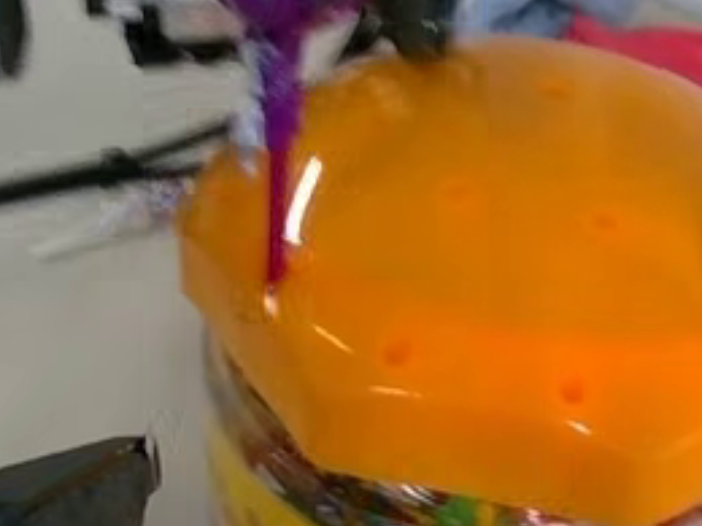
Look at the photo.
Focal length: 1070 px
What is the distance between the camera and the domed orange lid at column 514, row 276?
16.9 centimeters.
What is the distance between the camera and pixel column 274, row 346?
17.9 centimeters.
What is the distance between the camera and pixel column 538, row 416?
15.8 centimeters.
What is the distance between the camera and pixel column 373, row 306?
17.2 centimeters.
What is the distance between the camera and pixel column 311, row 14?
15.3 centimeters.
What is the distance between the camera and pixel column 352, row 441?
17.2 centimeters.
